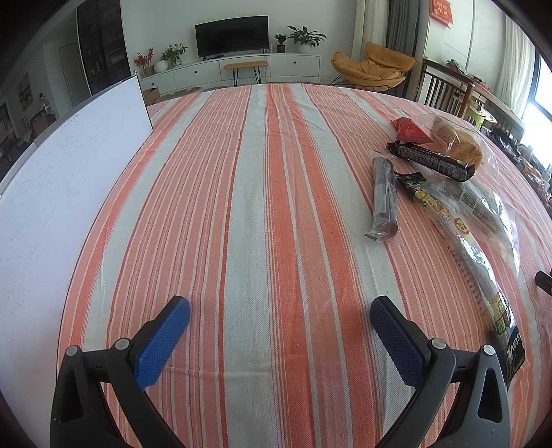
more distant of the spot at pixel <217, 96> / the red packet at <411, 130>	The spot at pixel <217, 96>
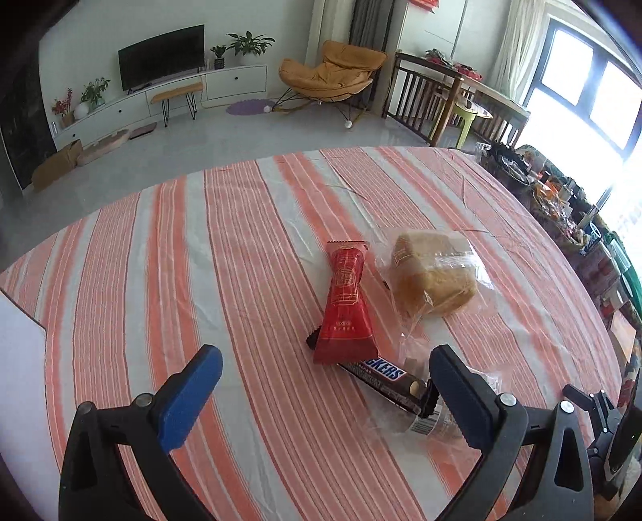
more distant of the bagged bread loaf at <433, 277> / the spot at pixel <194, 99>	The spot at pixel <194, 99>
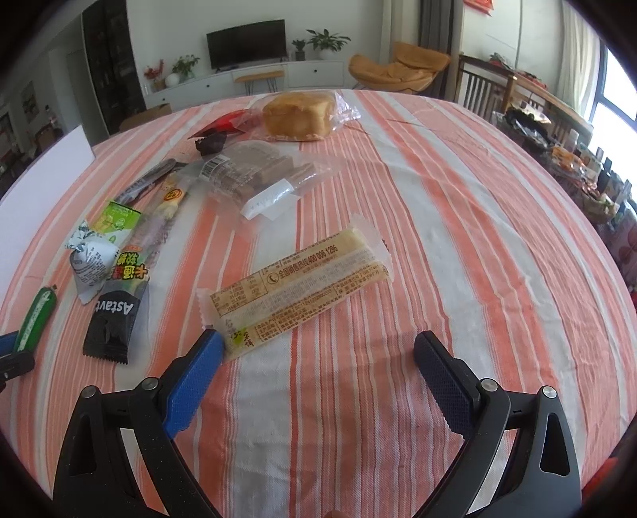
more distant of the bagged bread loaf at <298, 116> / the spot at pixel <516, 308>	The bagged bread loaf at <298, 116>
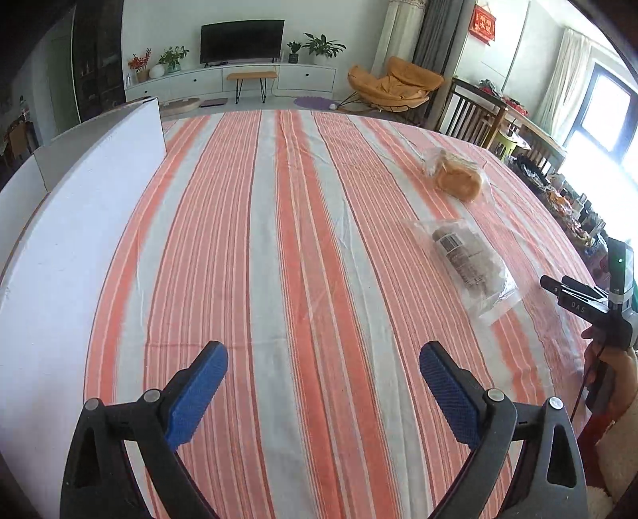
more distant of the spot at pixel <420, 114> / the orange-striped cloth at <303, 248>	The spot at pixel <420, 114>
